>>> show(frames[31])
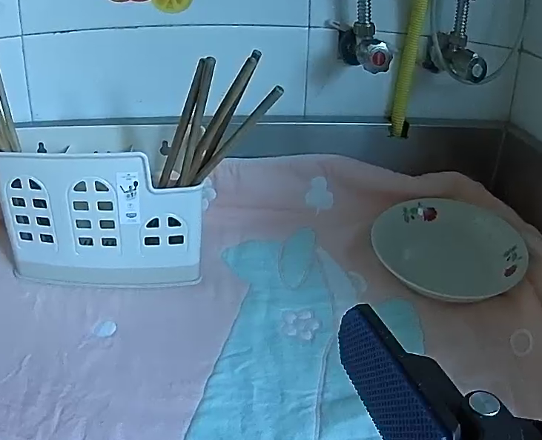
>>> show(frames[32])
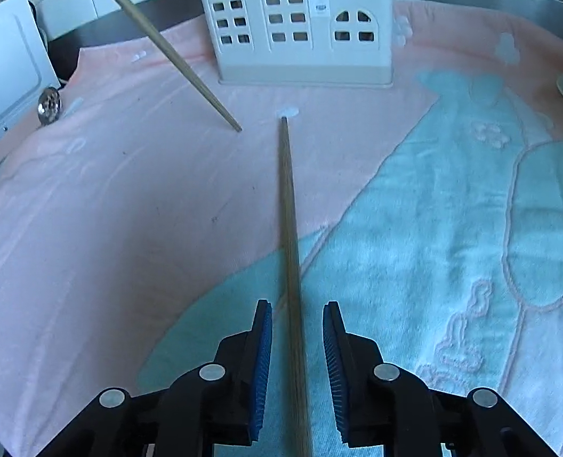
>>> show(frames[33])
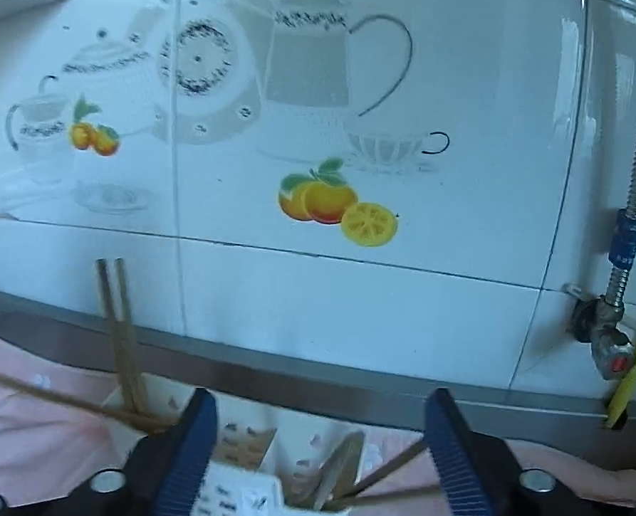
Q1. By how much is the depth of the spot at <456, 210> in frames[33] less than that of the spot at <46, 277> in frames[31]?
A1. 3.0 in

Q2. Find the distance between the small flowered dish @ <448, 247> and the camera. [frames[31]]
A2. 19.8 in

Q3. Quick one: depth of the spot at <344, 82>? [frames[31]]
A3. 21.0 in

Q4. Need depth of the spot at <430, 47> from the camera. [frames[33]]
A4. 11.5 in

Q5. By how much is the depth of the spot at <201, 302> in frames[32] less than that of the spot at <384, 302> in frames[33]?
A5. 8.7 in

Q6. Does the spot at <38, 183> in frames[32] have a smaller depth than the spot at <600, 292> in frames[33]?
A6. Yes

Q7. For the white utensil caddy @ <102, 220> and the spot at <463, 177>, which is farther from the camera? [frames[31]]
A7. The spot at <463, 177>

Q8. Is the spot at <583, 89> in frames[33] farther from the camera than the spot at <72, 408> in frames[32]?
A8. Yes

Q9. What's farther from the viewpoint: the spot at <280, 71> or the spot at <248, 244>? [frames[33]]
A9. The spot at <248, 244>

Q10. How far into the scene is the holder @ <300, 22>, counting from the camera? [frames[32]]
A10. 10.2 in

